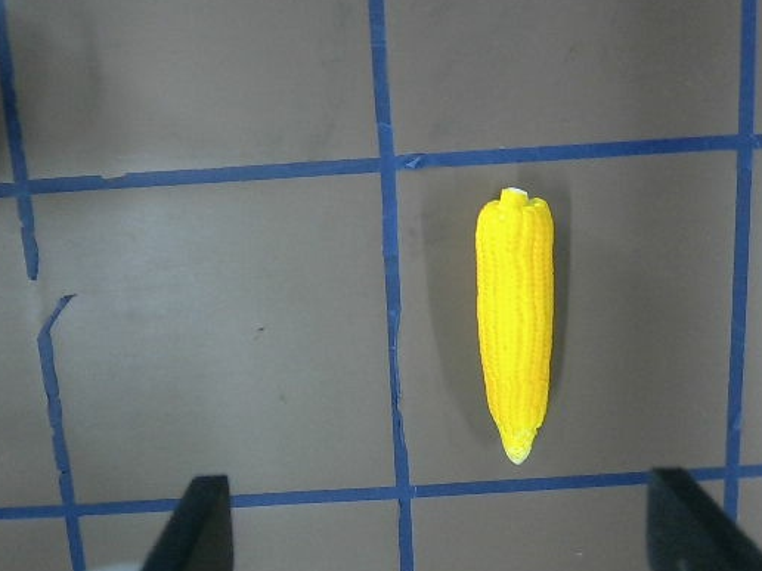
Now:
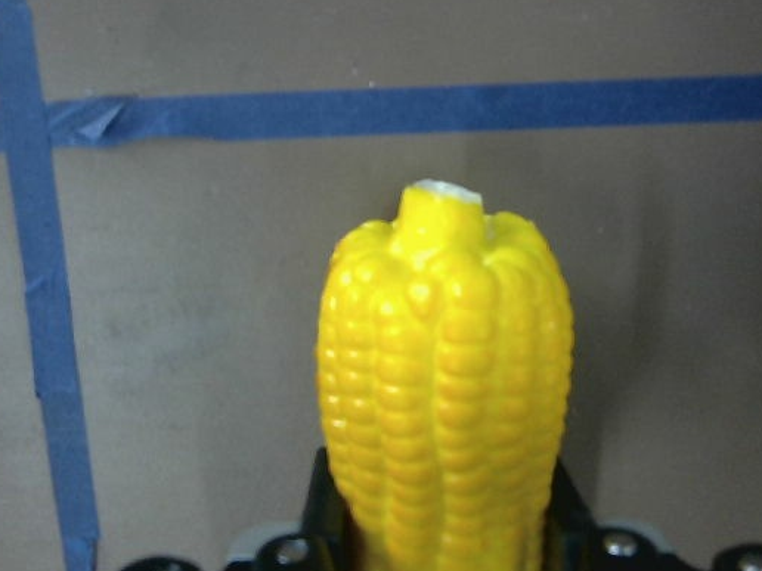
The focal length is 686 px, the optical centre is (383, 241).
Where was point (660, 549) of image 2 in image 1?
on the gripper
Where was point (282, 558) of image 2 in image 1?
on the gripper
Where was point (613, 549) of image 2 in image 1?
on the gripper
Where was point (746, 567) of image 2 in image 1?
on the gripper
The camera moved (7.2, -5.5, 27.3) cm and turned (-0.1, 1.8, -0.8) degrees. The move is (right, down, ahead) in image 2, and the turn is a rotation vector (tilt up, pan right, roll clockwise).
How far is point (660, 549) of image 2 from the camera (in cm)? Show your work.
Match in image 1: it moves with the camera, so can't triangulate
Depth by eye ~ 11.3 cm
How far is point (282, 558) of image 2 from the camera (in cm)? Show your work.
Match in image 1: it moves with the camera, so can't triangulate
Depth by eye ~ 11.0 cm
